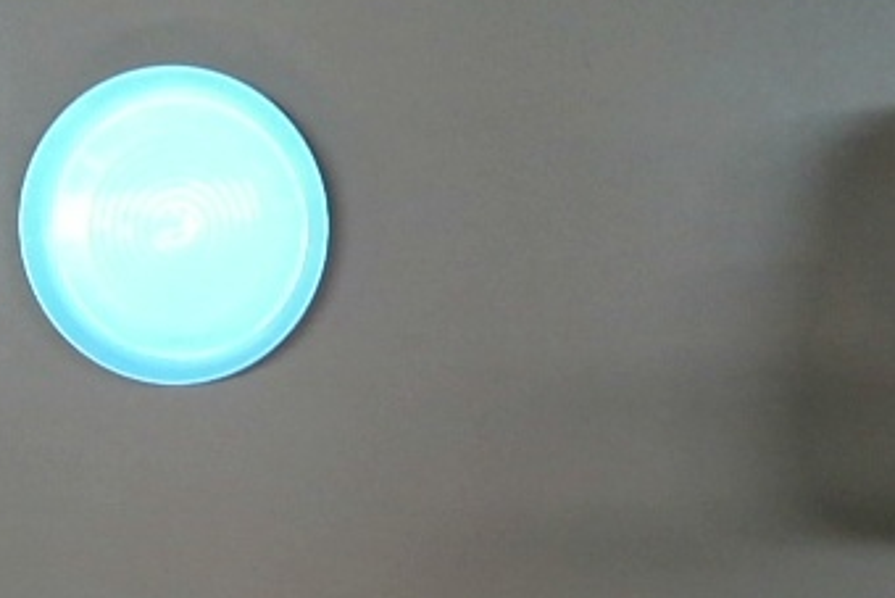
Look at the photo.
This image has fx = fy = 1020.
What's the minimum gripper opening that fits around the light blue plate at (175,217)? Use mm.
Roughly 185 millimetres.
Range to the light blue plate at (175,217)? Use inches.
Roughly 24.1 inches.
